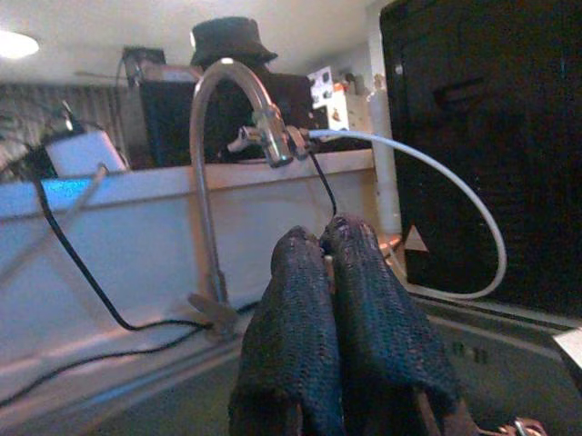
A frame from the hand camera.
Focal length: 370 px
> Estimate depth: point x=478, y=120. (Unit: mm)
~474 millimeters
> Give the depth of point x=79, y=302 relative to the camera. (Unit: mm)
~439 millimeters
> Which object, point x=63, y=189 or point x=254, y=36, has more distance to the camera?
Point x=254, y=36
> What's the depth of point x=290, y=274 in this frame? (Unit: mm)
~73 millimeters
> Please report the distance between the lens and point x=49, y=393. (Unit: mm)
~403 millimeters
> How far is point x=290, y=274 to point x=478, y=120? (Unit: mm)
~487 millimeters
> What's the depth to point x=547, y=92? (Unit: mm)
~409 millimeters
